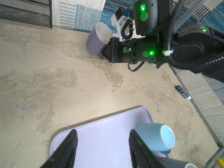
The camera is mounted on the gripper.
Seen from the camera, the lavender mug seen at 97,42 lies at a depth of thirty-three centimetres.
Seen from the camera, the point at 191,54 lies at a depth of seventeen centimetres.
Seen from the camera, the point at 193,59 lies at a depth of seventeen centimetres.
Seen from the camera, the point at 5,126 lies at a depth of twenty-two centimetres.
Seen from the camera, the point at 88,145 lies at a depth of twenty-eight centimetres.
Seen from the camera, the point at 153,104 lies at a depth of forty-eight centimetres.
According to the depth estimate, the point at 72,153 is nine centimetres from the camera.
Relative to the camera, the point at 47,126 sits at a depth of twenty-six centimetres.
